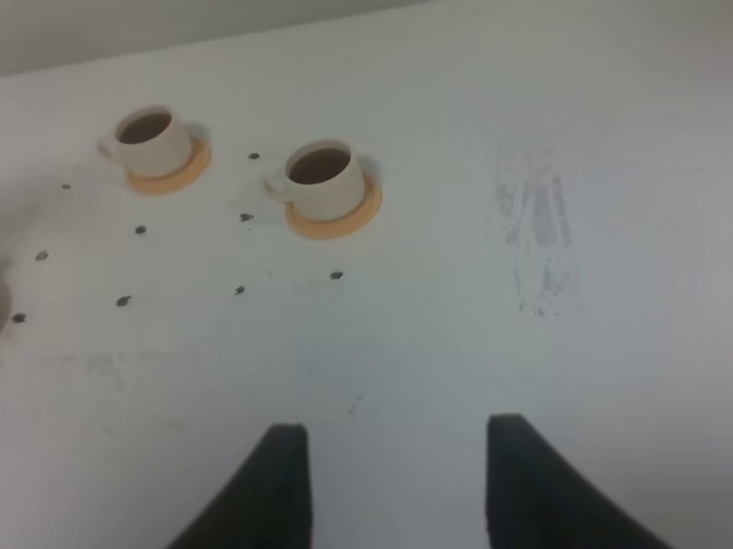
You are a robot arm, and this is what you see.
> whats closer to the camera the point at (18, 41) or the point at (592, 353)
point at (592, 353)
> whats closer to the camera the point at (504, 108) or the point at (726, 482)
point at (726, 482)
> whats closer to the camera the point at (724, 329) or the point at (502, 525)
point at (502, 525)
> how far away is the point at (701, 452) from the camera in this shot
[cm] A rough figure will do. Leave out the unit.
35
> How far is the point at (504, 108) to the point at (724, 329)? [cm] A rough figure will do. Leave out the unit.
25
